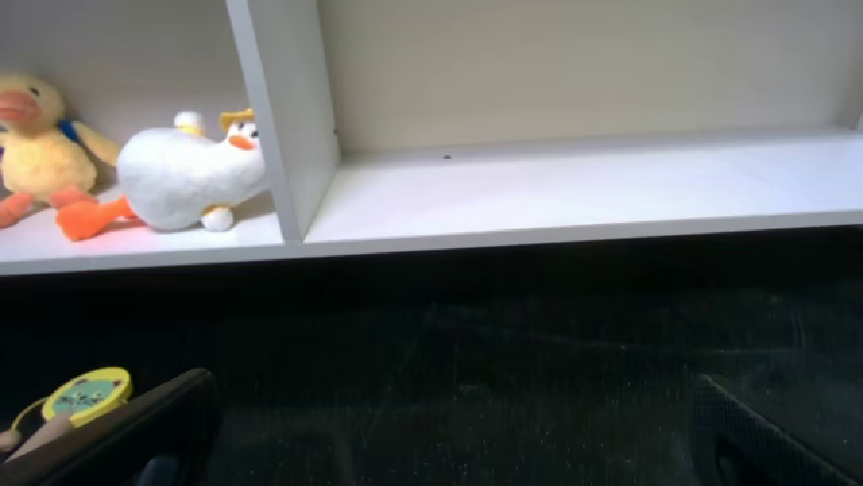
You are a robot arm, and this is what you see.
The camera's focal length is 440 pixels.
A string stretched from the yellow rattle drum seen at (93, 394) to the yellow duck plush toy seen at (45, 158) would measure 216 mm.
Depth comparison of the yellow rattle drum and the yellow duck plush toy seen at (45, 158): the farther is the yellow duck plush toy.
